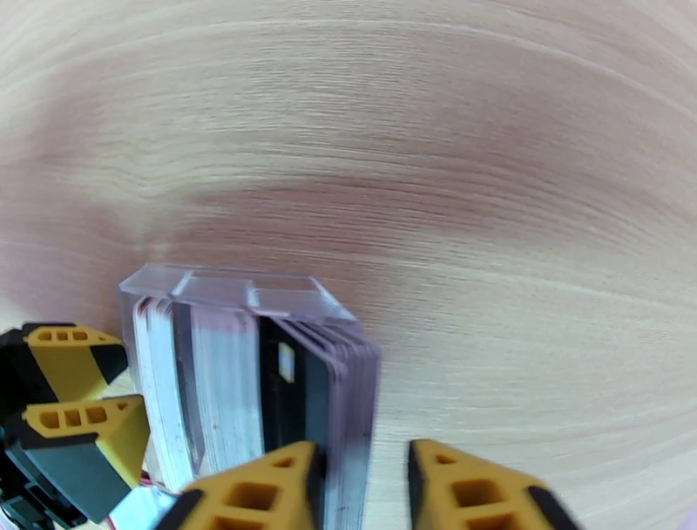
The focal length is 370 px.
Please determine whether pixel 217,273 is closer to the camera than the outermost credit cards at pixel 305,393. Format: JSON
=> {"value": false}
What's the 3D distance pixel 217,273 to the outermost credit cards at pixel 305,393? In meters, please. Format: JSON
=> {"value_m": 0.093}
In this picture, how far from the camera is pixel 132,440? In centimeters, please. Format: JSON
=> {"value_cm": 11.6}
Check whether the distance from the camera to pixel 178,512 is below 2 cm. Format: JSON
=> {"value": false}
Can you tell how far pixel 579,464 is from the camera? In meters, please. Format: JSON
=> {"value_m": 0.180}
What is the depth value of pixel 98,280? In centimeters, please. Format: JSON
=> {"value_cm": 16.9}
